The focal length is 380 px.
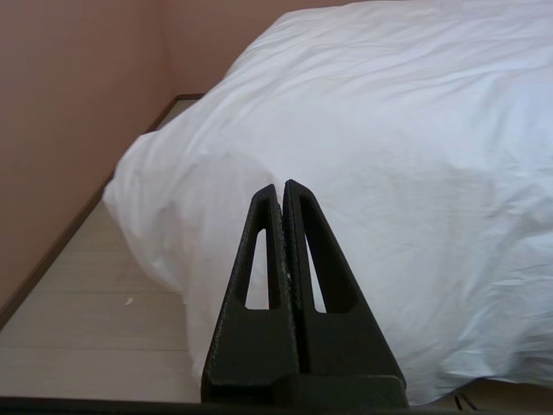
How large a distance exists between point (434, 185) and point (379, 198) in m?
0.067

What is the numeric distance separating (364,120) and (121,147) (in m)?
1.573

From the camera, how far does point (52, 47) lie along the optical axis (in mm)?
1273

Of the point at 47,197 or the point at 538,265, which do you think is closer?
the point at 538,265

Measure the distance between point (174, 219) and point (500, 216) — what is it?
0.438 m

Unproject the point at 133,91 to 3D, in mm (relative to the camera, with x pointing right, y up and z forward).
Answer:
(-773, 625, 1987)

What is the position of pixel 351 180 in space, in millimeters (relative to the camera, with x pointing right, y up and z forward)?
(97, 35, 497)

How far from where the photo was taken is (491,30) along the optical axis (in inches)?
38.73

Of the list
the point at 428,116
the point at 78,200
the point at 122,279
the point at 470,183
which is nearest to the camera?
the point at 470,183

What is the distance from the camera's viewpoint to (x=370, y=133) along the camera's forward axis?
51.6cm

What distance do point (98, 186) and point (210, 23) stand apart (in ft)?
5.103

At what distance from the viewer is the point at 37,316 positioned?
3.334ft

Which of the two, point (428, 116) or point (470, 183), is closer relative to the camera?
point (470, 183)

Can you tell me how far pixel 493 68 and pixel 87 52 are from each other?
1489 millimetres

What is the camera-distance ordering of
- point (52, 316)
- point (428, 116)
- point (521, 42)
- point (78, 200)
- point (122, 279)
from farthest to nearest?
point (78, 200) → point (122, 279) → point (52, 316) → point (521, 42) → point (428, 116)

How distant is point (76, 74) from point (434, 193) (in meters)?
1.454

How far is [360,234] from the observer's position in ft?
1.605

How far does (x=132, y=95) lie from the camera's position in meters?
1.969

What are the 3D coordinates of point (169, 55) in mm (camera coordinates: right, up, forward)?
(-762, 1084, 2645)

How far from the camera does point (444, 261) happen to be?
486mm

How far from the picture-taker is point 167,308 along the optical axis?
3.393 feet

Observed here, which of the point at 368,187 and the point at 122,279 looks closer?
the point at 368,187

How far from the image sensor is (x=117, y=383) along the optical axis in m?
0.845
